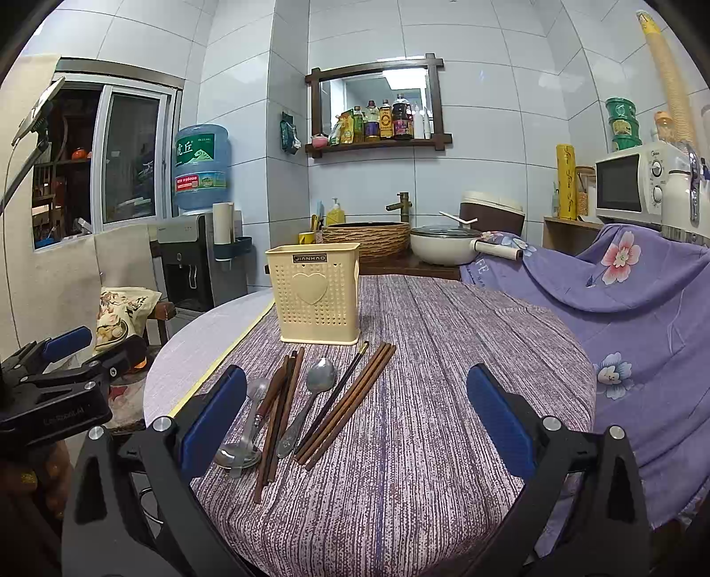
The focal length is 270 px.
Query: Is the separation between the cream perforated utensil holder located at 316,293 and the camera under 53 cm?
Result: yes
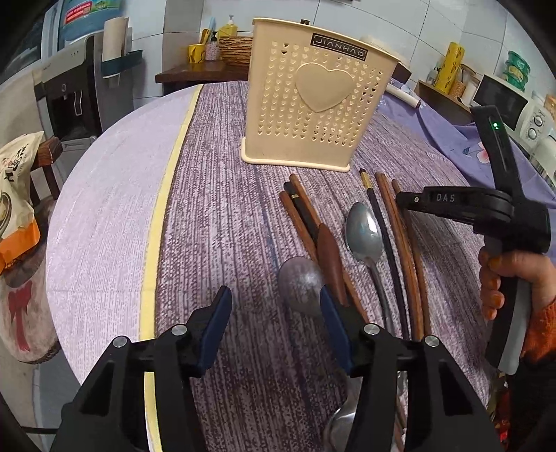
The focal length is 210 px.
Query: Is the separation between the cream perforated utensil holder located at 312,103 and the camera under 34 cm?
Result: yes
